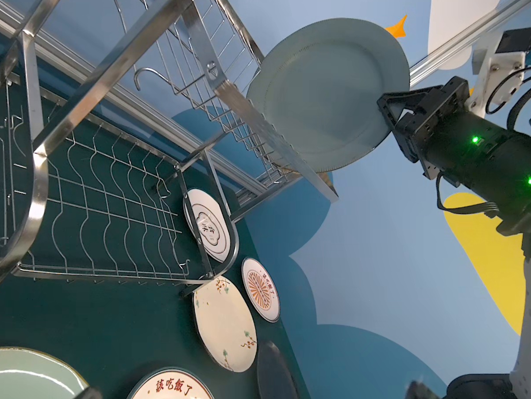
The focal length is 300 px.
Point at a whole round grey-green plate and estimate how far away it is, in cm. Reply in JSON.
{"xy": [329, 70], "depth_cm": 38.9}
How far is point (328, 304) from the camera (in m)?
0.843
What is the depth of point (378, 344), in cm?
77.6
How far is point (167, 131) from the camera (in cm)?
61.3
